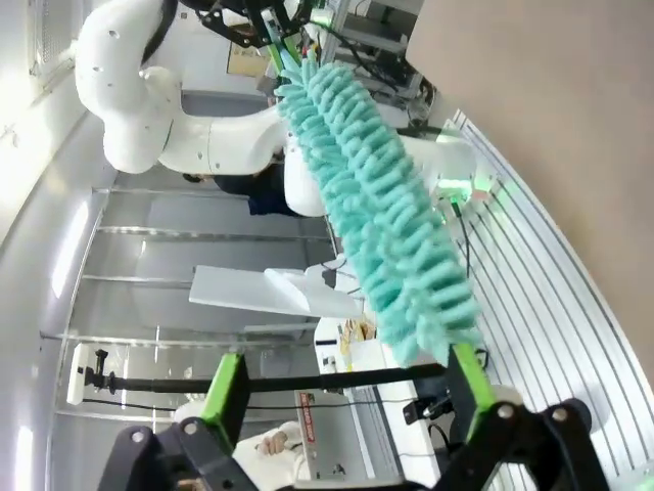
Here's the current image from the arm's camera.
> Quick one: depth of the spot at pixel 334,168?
approximately 25.3 centimetres
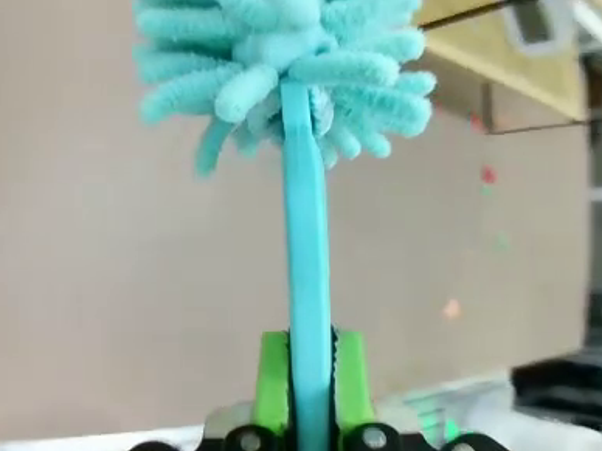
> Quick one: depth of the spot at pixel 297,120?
approximately 12.1 centimetres
